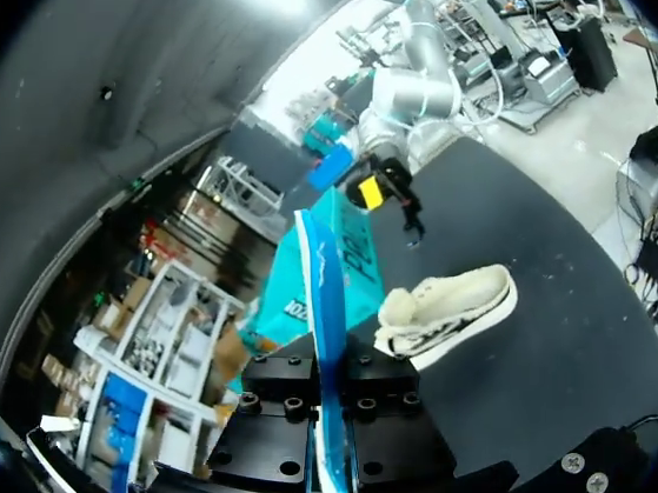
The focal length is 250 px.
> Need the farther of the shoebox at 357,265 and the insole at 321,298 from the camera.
shoebox
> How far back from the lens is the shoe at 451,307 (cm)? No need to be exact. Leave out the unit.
36
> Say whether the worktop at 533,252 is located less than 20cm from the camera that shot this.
no
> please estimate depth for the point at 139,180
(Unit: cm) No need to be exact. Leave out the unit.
277
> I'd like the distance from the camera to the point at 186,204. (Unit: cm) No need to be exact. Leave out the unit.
359
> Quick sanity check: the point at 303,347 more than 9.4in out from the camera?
no
